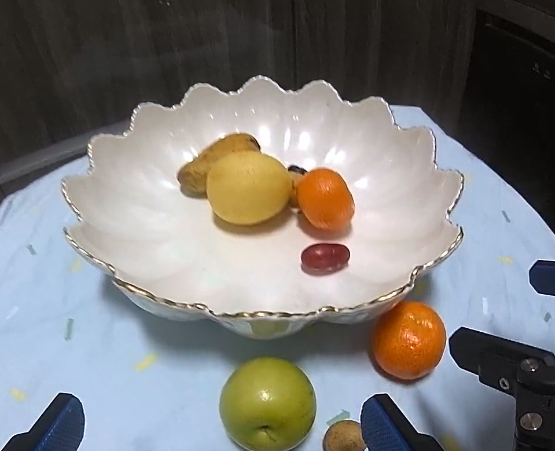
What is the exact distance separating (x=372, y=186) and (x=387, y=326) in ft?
0.495

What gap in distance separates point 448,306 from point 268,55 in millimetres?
516

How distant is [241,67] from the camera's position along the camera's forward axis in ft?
1.899

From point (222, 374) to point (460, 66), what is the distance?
2.621 ft

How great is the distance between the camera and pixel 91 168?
9.96 inches

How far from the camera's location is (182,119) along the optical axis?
0.327m

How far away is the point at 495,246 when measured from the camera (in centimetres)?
26.9

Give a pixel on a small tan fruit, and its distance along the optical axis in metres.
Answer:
(344, 440), 0.147 metres

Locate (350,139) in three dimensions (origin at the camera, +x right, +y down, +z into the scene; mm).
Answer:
(70, -82, 328)

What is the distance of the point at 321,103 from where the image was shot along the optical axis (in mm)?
341

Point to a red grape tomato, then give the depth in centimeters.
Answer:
[324,258], 23.1 centimeters

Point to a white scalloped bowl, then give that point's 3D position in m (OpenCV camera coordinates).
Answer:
(121,205), at (-0.120, -0.019, 0.260)

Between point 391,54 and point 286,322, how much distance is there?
26.58 inches

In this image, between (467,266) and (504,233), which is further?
(504,233)

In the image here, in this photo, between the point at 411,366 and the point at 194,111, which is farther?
the point at 194,111

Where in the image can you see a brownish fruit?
(212, 158)

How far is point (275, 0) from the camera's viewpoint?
1.692 feet

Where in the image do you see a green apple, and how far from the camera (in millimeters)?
(266,404), 139 millimeters

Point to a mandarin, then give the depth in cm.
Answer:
(324, 198), 24.5 cm

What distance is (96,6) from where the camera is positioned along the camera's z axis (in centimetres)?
41.9

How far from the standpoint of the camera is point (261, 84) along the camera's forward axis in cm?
34.8

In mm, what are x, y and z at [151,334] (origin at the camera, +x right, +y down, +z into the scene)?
(-79, 67, 205)

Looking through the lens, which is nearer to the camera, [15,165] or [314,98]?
[314,98]
